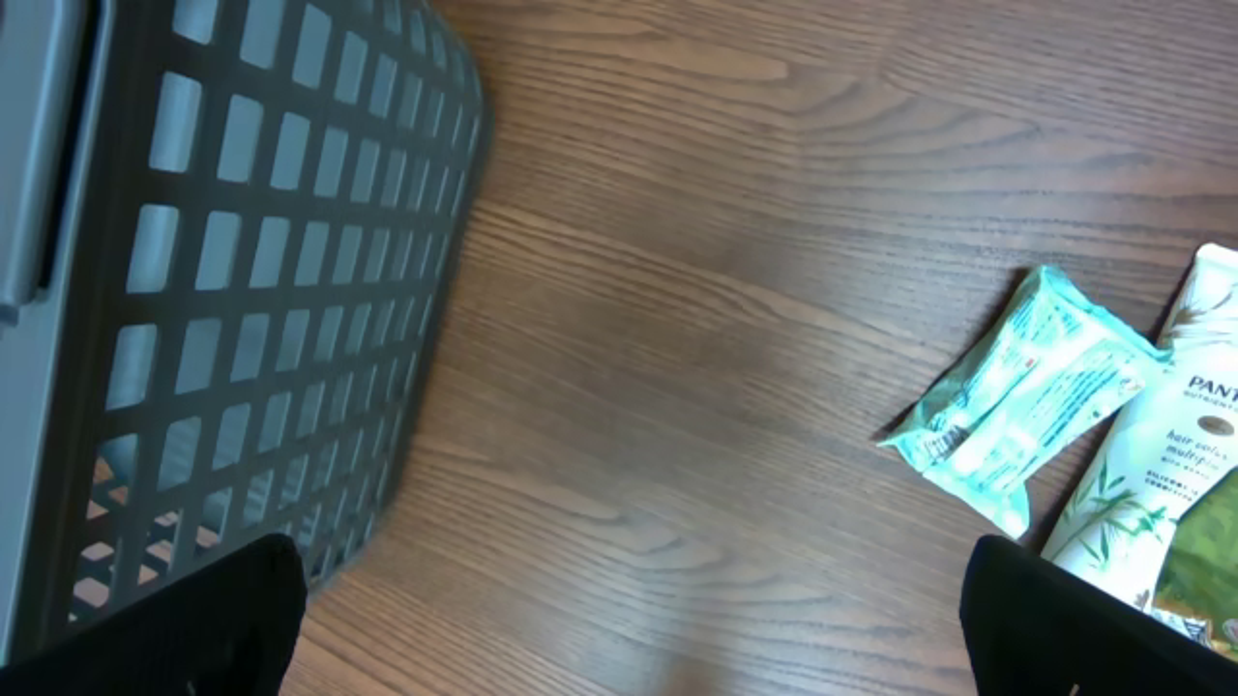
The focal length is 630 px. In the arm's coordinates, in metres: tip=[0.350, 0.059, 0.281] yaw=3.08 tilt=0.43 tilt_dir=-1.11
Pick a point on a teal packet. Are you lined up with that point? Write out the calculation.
Teal packet: at (1059, 364)
Going straight down, the gripper lands at: (728, 368)
Error right in the picture ≈ 0.163 m
Error up in the picture ≈ 0.011 m
Picture right, in the arm's axes = (cos(yaw), sin(yaw)) = (cos(3.08), sin(3.08)) = (-0.998, 0.062)
Picture up, in the arm's axes = (-sin(yaw), cos(yaw)) = (-0.062, -0.998)
Move = error right × picture right + error up × picture up = 0.163 × (-0.998, 0.062) + 0.011 × (-0.062, -0.998) = (-0.163, -0.001) m
Target = tip + move = (0.350, 0.059) + (-0.163, -0.001) = (0.187, 0.058) m
Distance to move = √((-0.163)² + (-0.001)²) = 0.163 m
Lined up (within 0.02 m)? 0.163 ≥ 0.02, so no
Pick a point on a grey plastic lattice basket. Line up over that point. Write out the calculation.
Grey plastic lattice basket: at (267, 124)
Going straight down, the gripper lands at: (728, 368)
Error right in the picture ≈ -0.136 m
Error up in the picture ≈ 0.096 m
Picture right, in the arm's axes = (cos(yaw), sin(yaw)) = (cos(3.08), sin(3.08)) = (-0.998, 0.062)
Picture up, in the arm's axes = (-sin(yaw), cos(yaw)) = (-0.062, -0.998)
Move = error right × picture right + error up × picture up = -0.136 × (-0.998, 0.062) + 0.096 × (-0.062, -0.998) = (0.130, -0.104) m
Target = tip + move = (0.350, 0.059) + (0.130, -0.104) = (0.480, -0.045) m
Distance to move = √(0.130² + (-0.104)²) = 0.166 m
Lined up before the move (within 0.02 m)? 0.166 ≥ 0.02, so no
